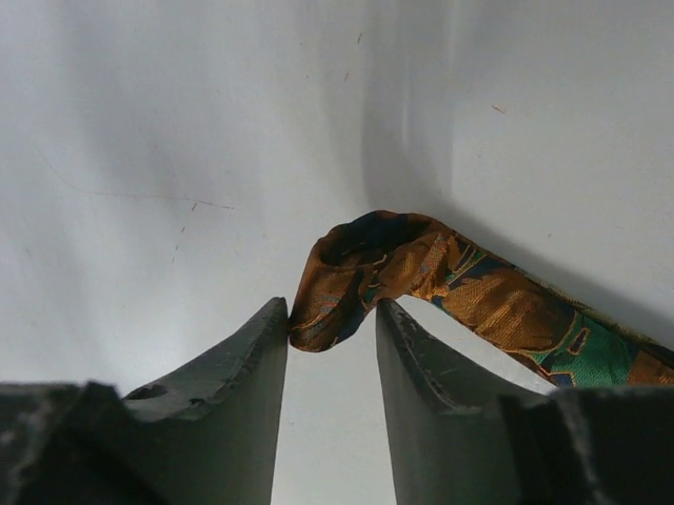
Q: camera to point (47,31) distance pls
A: 24.6 cm.
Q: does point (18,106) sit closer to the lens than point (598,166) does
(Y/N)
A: N.
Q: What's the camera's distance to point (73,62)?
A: 24.7 cm.
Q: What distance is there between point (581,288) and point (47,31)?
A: 29.5 cm.
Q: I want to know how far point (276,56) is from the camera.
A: 18.7 cm.
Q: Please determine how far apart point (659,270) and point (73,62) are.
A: 29.3 cm.
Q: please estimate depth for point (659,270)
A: 15.1 cm.
